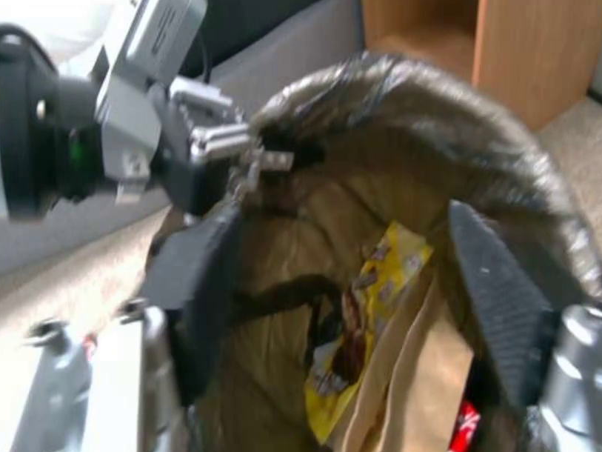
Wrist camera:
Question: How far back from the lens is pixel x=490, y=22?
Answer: About 55.2 cm

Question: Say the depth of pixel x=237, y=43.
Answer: About 81.9 cm

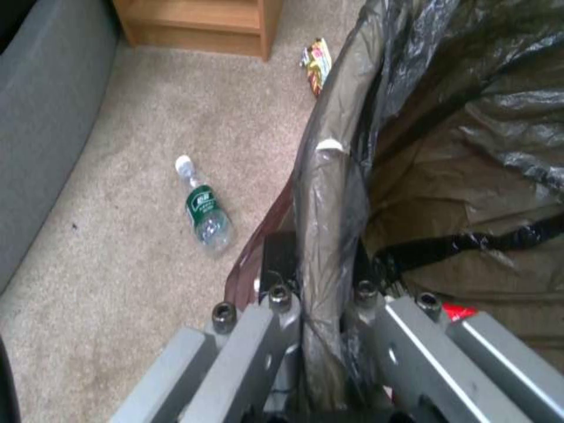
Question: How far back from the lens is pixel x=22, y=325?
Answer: About 52.0 cm

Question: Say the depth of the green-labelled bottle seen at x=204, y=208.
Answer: About 53.8 cm

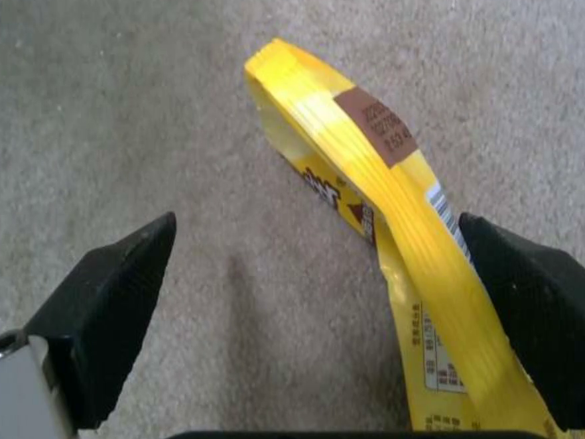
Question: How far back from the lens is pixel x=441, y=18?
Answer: About 17.1 cm

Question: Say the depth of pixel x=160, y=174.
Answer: About 15.5 cm

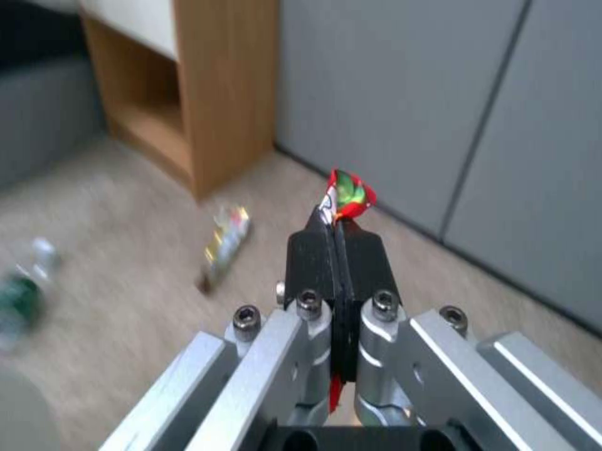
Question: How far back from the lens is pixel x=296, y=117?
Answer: About 92.7 cm

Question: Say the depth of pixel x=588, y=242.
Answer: About 60.7 cm

